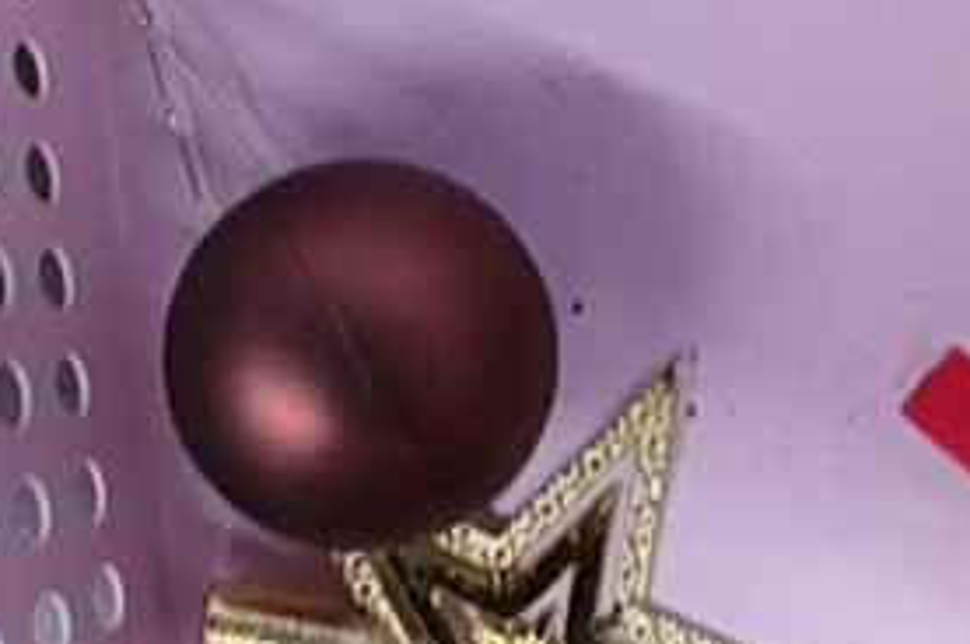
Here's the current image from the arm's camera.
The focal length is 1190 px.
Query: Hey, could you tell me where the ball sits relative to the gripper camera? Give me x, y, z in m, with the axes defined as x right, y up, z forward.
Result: [-0.009, -0.001, 0.131]
